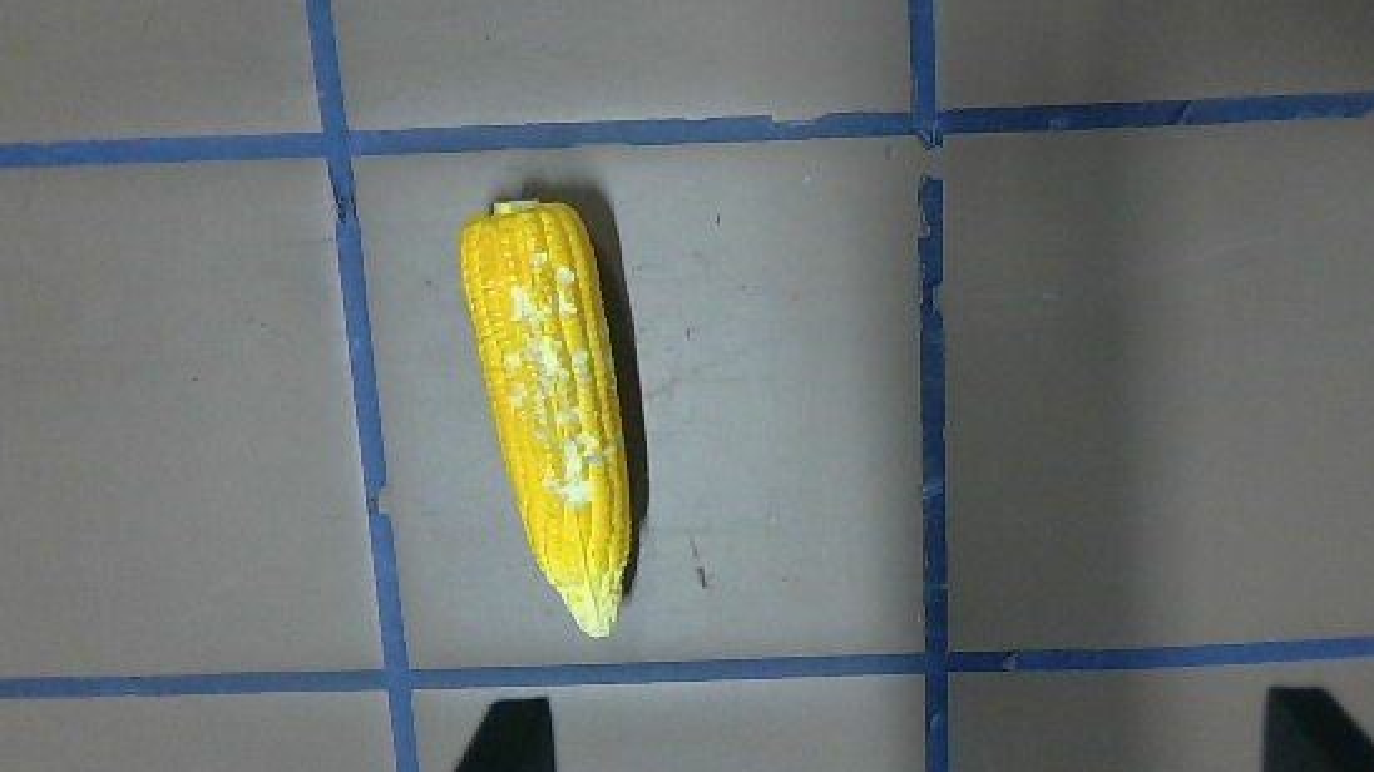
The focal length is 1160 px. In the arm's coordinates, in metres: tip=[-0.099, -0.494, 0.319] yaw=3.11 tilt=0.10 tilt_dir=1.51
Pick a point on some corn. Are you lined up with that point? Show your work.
Corn: pixel (532, 289)
Spot straight below the gripper: (841, 280)
Offset right in the image ≈ -0.120 m
Offset up in the image ≈ 0.004 m
Image right, in the arm's axes = (cos(yaw), sin(yaw)) = (cos(3.11), sin(3.11)) = (-1.000, 0.032)
Image up, in the arm's axes = (-sin(yaw), cos(yaw)) = (-0.032, -1.000)
Move = offset right · image right + offset up · image up = -0.120 · (-1.000, 0.032) + 0.004 · (-0.032, -1.000) = (0.120, -0.008) m
Goal = tip + move = (-0.099, -0.494) + (0.120, -0.008) = (0.021, -0.502) m
Length of the move = √(0.120² + (-0.008)²) = 0.120 m
Lined up (within 0.02 m)? 0.120 ≥ 0.02, so no
